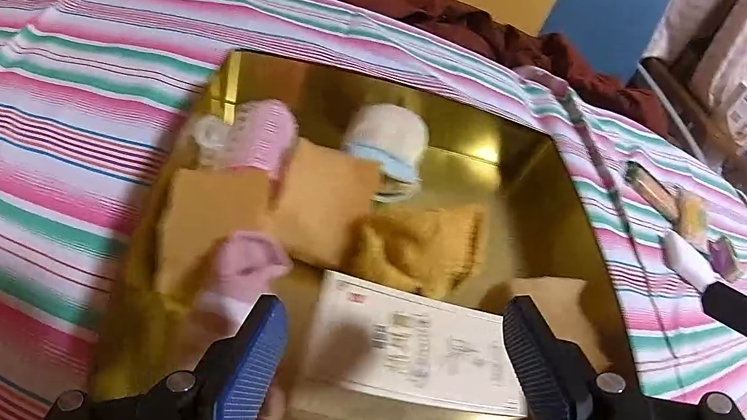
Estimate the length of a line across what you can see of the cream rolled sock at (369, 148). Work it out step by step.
True size ~ 5.6 cm
Edges: (341, 141), (421, 161)
Size in the image = sqrt((421 - 341)**2 + (161 - 141)**2) = 82 px
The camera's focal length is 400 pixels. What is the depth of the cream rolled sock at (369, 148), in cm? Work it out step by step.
Distance = focal length * true size / size in the image = 400 * 5.6 / 82 = 27.3 cm
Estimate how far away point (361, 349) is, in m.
0.15
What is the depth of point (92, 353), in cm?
14.9
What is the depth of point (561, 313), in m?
0.21
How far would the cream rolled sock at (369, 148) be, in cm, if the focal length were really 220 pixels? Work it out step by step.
Distance = focal length * true size / size in the image = 220 * 5.6 / 82 = 15.0 cm
